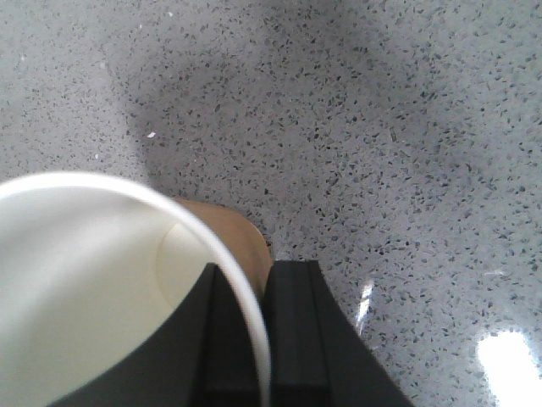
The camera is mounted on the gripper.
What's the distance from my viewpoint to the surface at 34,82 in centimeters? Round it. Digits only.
29
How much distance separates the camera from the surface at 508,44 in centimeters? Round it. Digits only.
19
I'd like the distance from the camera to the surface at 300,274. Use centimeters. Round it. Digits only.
10
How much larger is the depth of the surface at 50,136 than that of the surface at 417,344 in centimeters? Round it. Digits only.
8
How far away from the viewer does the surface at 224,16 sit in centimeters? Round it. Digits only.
24
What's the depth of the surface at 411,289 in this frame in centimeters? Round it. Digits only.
20
